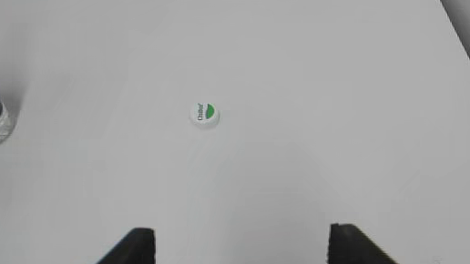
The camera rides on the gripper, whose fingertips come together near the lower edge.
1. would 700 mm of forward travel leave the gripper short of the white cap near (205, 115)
No.
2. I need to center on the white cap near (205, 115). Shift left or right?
left
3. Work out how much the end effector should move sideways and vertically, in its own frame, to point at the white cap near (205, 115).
33 mm to the left; 72 mm down.
